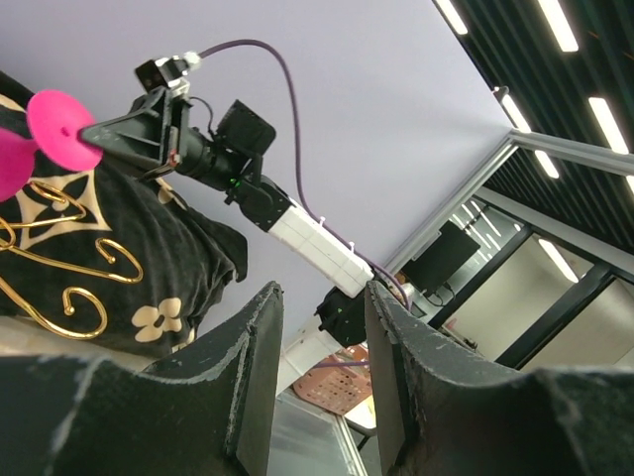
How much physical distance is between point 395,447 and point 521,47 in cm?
312.6

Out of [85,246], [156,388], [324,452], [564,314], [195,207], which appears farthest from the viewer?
[564,314]

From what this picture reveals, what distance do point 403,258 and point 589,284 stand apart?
3.86 meters

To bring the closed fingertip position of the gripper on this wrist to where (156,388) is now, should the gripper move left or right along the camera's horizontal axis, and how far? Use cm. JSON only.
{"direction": "left", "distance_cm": 2.0}

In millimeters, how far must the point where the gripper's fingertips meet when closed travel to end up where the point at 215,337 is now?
65

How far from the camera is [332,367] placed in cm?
107.9

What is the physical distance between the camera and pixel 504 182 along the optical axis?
4.78 m

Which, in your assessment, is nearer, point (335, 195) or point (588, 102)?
point (335, 195)

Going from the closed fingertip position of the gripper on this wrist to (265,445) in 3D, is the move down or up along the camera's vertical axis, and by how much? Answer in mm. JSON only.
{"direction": "down", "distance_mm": 39}

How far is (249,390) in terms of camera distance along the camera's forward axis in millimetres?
83

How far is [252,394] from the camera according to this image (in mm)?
86

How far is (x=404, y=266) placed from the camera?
1101mm

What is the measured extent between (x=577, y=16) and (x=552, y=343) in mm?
3128

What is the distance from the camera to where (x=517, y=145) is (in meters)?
0.95

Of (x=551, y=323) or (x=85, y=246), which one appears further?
(x=551, y=323)

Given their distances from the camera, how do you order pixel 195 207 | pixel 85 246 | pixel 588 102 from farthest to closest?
pixel 588 102 > pixel 195 207 > pixel 85 246

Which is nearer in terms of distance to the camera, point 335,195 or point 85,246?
point 85,246

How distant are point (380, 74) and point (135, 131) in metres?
0.56

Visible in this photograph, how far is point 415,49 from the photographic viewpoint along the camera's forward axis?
2.656ft

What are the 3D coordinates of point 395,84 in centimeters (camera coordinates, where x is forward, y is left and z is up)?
(83.1, -15.9, 33.1)

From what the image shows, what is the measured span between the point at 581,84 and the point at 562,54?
25.2 centimetres

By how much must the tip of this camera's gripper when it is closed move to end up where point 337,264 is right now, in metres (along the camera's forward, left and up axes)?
(0.431, -0.022, -0.019)

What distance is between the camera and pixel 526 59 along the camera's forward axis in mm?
2638

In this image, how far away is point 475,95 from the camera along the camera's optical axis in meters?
0.90

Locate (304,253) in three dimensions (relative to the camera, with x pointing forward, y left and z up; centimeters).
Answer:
(56.5, 2.5, -2.1)

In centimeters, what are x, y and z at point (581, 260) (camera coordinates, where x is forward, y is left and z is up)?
(405.8, -275.4, -22.9)

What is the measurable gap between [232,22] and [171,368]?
0.76 metres
